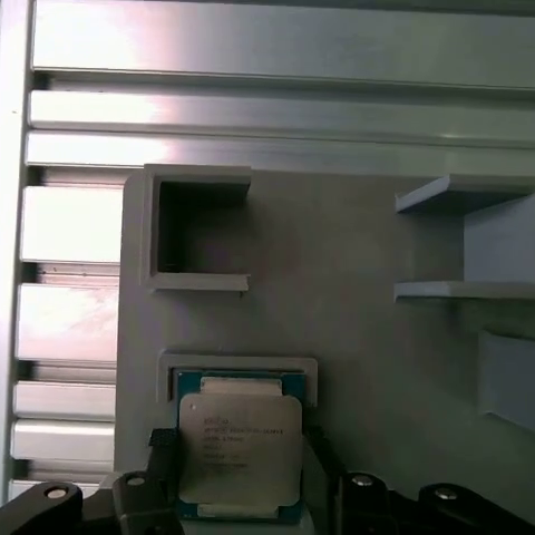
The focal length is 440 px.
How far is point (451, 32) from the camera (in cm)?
18.3
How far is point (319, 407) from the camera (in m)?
0.171
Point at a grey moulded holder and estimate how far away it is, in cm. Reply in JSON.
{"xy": [503, 212], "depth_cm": 15.0}
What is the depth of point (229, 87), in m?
0.184
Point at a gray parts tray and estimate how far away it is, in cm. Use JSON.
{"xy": [525, 373], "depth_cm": 15.0}
